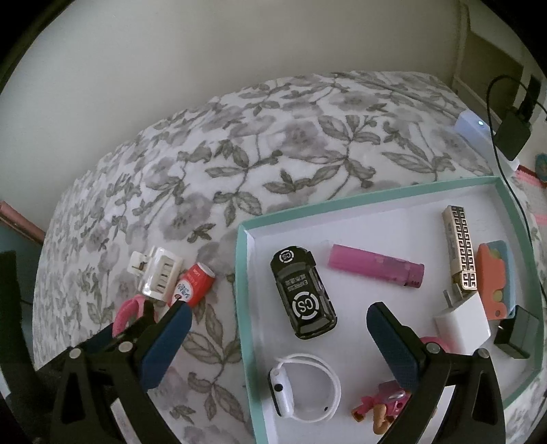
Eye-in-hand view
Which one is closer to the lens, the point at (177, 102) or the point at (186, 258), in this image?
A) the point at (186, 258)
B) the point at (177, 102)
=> A
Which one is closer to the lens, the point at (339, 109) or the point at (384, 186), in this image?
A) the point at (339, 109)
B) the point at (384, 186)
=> B
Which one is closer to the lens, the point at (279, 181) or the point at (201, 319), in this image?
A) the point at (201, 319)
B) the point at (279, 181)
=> A
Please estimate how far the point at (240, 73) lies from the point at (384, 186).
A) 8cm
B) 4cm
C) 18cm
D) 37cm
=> D
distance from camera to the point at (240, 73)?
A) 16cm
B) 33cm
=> B
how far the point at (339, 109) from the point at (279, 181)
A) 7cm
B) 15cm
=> B
